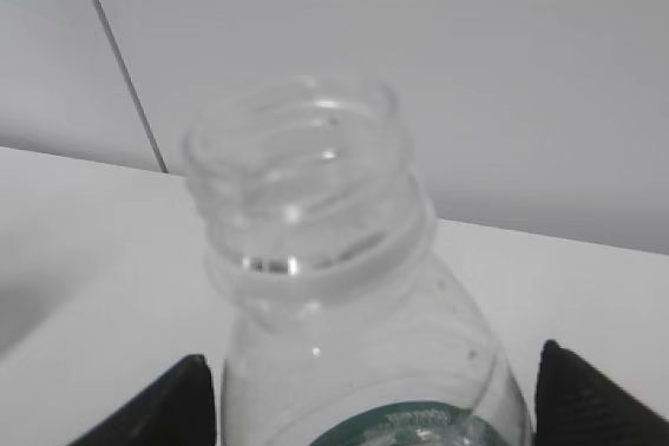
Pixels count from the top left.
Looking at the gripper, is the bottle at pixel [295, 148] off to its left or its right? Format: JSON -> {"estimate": "left"}
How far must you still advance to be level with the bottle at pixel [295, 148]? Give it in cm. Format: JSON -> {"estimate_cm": 29.7}
